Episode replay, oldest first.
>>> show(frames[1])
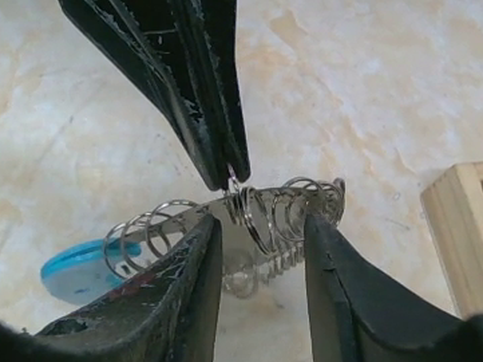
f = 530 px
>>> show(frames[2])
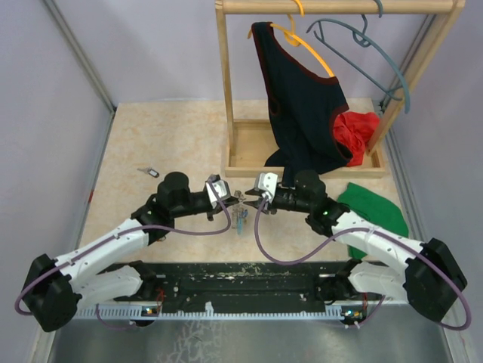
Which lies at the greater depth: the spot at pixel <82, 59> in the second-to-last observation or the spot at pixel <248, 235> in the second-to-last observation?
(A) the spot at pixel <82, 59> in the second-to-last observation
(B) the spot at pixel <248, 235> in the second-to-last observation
A
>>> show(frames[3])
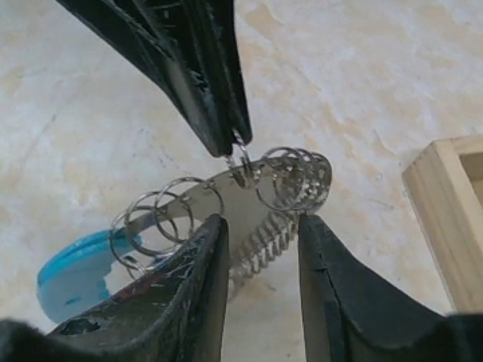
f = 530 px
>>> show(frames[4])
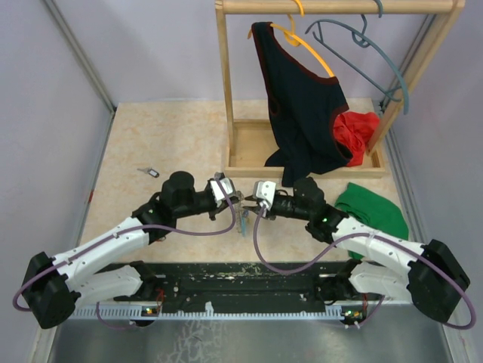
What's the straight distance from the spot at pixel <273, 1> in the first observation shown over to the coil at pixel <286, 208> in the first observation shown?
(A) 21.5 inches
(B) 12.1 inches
B
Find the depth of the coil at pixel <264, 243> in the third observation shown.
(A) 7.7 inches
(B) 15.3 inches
A
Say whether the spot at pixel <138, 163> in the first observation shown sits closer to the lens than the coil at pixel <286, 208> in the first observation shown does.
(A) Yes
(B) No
B
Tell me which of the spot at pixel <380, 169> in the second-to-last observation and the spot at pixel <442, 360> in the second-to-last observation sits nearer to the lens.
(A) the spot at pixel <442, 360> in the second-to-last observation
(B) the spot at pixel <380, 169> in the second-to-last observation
A
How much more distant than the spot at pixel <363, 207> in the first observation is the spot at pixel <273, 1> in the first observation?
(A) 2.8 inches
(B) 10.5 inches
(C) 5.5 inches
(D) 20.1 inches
A
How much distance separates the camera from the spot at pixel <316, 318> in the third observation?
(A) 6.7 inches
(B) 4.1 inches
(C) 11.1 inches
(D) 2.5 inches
B
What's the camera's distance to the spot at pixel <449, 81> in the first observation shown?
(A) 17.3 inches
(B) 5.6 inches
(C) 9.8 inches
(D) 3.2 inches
A
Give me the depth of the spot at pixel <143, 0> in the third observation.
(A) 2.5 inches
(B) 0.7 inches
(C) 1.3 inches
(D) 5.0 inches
D
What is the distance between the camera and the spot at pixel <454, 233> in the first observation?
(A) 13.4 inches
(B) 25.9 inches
A
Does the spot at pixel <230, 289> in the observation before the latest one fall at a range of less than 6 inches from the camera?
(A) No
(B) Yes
A
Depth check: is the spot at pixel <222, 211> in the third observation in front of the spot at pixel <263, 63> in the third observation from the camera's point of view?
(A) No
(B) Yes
B
